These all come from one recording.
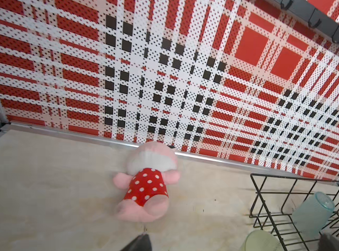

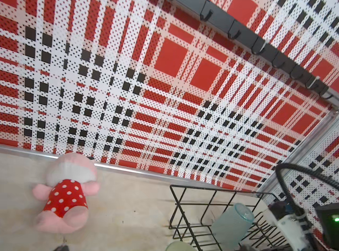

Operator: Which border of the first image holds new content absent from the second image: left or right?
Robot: Left.
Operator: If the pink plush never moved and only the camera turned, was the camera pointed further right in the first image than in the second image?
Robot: No.
